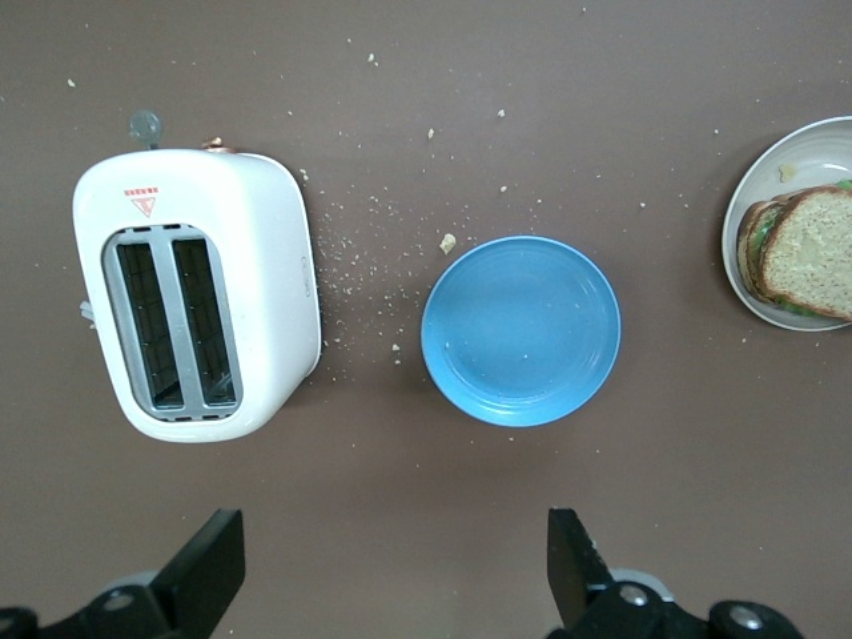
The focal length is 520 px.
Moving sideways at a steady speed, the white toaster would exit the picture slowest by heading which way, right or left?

right

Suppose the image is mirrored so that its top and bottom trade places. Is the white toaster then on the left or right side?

left

